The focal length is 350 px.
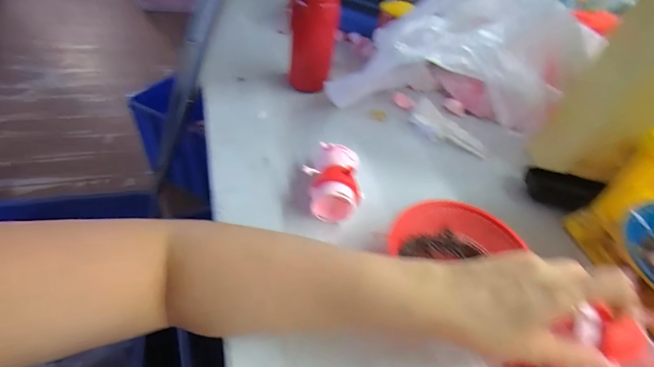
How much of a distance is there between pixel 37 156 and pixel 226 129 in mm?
1611

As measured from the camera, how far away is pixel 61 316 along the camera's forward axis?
0.709 feet

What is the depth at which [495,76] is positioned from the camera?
1.463ft

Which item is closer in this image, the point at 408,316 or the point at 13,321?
the point at 13,321

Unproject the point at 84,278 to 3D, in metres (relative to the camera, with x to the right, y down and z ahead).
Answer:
(-0.155, 0.061, 0.229)

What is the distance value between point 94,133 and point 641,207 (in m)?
1.945

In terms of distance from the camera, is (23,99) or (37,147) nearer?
(37,147)

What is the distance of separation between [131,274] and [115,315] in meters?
0.028

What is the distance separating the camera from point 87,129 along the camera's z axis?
5.535 ft

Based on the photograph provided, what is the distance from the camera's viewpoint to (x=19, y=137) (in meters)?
1.637

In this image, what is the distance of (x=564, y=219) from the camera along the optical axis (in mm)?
428

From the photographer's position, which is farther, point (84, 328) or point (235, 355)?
point (235, 355)

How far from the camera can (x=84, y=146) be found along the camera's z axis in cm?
163.7

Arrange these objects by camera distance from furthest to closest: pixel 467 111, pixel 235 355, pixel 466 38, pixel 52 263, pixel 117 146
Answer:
pixel 117 146 → pixel 467 111 → pixel 466 38 → pixel 235 355 → pixel 52 263

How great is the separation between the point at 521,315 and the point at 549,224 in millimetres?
249

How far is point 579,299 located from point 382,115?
14.85 inches

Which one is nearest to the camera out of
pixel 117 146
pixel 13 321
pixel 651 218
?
pixel 13 321

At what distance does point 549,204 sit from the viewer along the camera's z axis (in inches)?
17.68

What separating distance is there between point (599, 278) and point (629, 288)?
19mm

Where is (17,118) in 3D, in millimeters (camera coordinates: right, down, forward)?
(-1538, -322, 1771)

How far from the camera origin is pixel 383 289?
25.1cm

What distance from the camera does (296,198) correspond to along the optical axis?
15.79 inches

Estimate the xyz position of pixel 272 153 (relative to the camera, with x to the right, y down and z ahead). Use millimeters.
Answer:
(-73, -40, 474)
